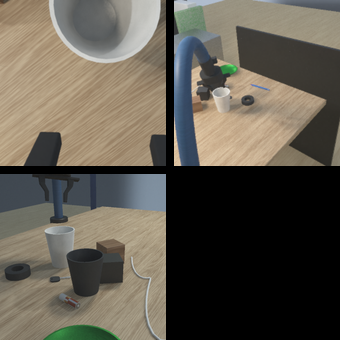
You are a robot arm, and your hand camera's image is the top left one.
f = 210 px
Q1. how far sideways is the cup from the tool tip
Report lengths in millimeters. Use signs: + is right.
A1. -4

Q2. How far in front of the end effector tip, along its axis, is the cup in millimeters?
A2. 174

